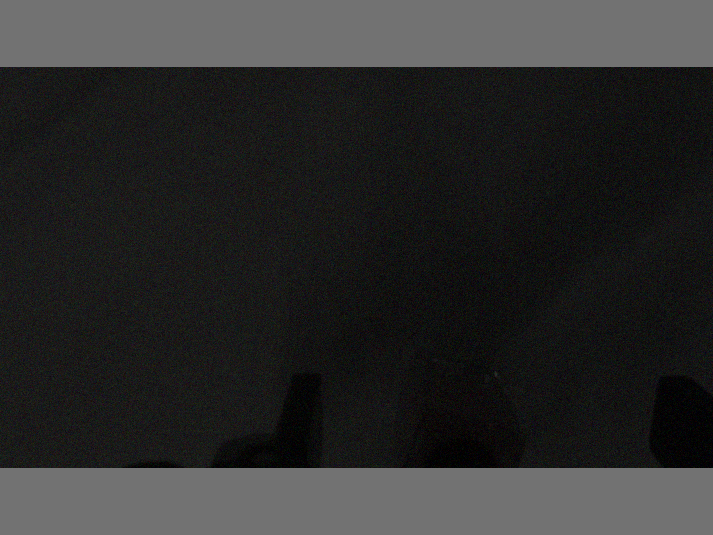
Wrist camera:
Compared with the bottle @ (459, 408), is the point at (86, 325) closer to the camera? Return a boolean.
False
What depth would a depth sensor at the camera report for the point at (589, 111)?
~175 millimeters.
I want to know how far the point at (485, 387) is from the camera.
~174 millimeters.
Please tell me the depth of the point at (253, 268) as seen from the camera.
~187 millimeters.
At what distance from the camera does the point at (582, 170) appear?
~179 millimeters.
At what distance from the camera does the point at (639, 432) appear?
~197 millimeters.
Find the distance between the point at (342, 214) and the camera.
~183 millimeters.
